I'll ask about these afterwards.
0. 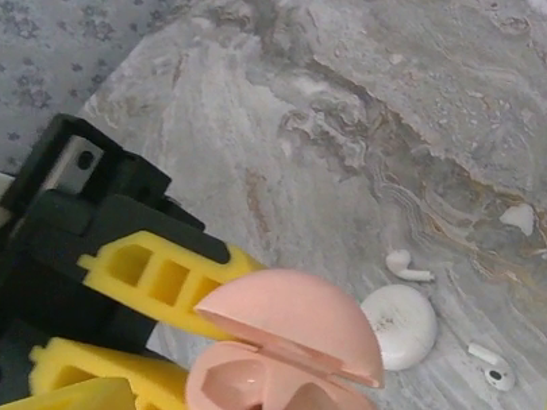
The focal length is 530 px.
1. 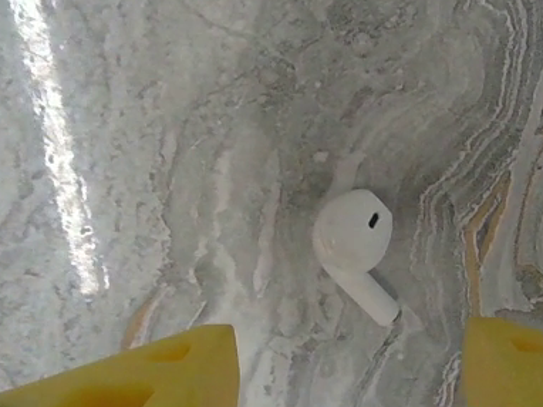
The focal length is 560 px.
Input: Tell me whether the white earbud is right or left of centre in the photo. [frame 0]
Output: right
